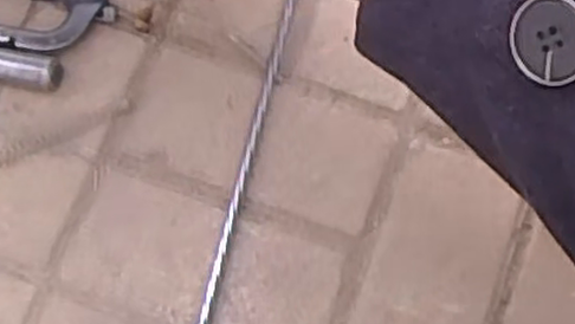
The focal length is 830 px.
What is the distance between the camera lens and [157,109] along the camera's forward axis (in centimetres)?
62.8

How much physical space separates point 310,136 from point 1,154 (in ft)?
0.764

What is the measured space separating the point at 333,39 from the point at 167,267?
215mm

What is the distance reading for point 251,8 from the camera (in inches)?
25.50

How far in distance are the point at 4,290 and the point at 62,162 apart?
0.101 m

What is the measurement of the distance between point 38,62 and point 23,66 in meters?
0.012

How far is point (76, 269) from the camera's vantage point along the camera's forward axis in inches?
23.64

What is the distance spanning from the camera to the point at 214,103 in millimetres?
631

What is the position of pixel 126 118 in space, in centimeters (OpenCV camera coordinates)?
(-12.2, -3.3, 62.5)

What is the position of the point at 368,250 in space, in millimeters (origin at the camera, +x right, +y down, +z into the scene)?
(58, 63, 600)

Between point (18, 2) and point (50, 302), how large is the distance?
23.6 cm

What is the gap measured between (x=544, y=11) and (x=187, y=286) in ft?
1.478

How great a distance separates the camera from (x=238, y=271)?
1.963 feet

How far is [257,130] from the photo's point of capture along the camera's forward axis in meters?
0.626

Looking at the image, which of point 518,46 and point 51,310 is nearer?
point 518,46

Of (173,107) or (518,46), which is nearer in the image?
(518,46)

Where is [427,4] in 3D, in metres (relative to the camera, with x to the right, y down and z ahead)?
(0.035, -0.039, 0.206)

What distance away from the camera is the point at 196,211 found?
608 mm

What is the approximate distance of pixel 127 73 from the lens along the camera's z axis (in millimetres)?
634

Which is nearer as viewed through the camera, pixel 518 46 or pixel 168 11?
pixel 518 46

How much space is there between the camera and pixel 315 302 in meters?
0.595
